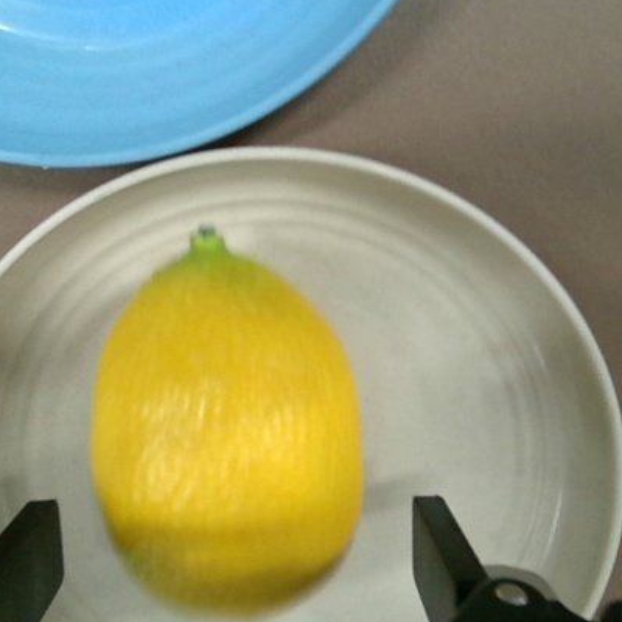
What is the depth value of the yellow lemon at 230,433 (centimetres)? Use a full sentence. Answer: In camera coordinates, the yellow lemon at 230,433 has a depth of 14.1 centimetres.
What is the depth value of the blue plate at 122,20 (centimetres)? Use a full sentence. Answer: In camera coordinates, the blue plate at 122,20 has a depth of 14.8 centimetres.
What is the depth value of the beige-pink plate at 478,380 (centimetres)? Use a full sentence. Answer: In camera coordinates, the beige-pink plate at 478,380 has a depth of 17.0 centimetres.
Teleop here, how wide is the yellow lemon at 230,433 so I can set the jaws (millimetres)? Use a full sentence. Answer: A grasp on the yellow lemon at 230,433 requires a jaw opening of about 71 millimetres.
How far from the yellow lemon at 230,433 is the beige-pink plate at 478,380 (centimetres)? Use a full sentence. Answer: The segment joining the beige-pink plate at 478,380 and the yellow lemon at 230,433 has a length of 7.4 centimetres.
